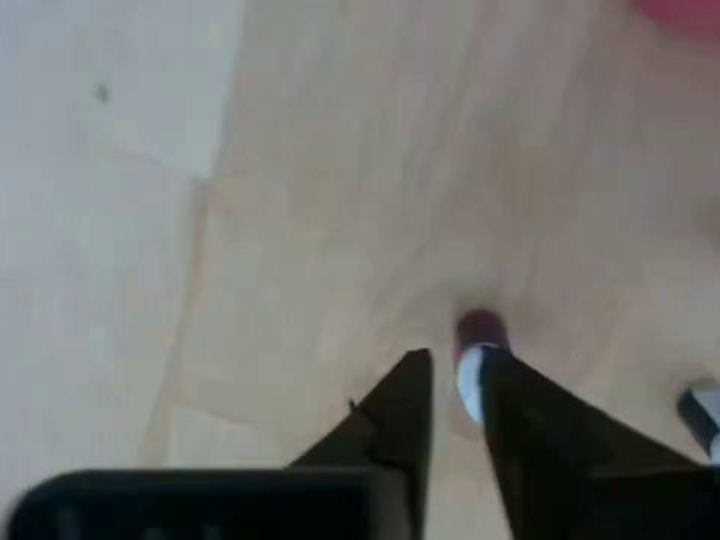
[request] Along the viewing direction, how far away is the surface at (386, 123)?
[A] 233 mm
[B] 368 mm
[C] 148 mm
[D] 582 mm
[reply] [C] 148 mm
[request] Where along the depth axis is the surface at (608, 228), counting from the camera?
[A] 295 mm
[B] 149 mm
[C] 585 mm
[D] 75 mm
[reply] [B] 149 mm
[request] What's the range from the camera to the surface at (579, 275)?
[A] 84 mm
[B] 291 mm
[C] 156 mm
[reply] [C] 156 mm
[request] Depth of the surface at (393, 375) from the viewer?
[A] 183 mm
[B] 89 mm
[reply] [B] 89 mm
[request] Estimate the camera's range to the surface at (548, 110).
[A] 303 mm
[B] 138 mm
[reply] [B] 138 mm
